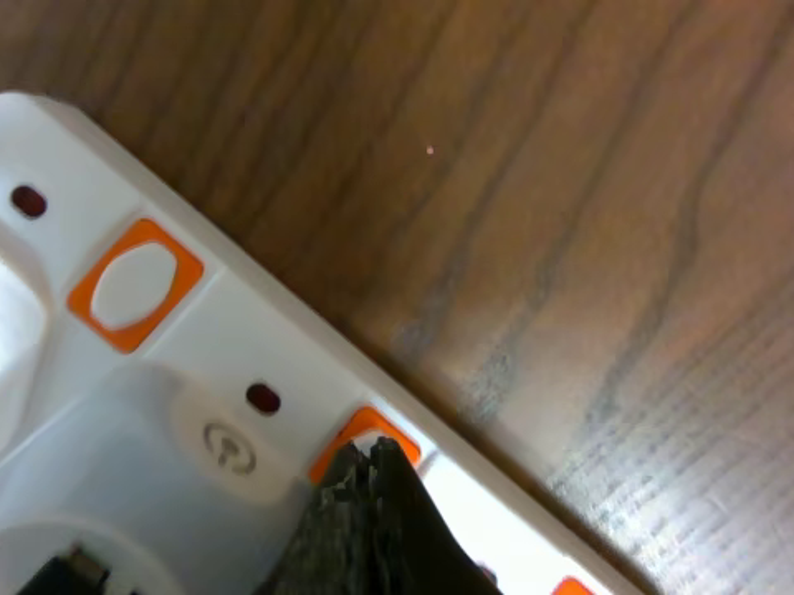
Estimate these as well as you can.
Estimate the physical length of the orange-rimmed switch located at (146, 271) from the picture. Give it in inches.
0.9 inches

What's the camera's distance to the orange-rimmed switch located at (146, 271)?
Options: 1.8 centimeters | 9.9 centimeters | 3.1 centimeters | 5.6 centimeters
9.9 centimeters

